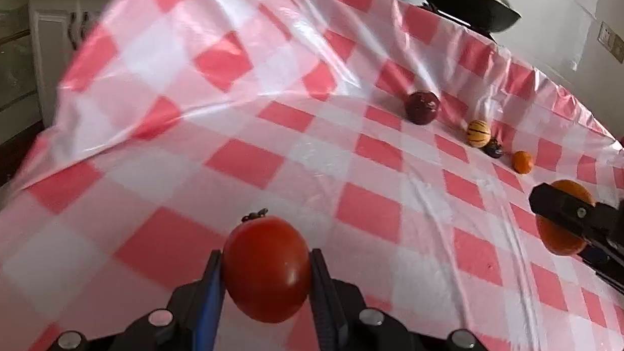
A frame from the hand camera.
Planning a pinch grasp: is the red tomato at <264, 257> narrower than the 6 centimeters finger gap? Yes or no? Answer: Yes.
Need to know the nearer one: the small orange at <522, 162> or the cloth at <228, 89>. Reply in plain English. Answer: For the small orange at <522, 162> versus the cloth at <228, 89>, closer to the camera is the cloth.
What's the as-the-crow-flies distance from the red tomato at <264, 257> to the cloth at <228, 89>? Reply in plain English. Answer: The distance separating the red tomato at <264, 257> and the cloth at <228, 89> is roughly 26 centimeters.
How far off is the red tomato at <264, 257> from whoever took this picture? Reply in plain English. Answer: The red tomato at <264, 257> is at a depth of 10 centimeters.
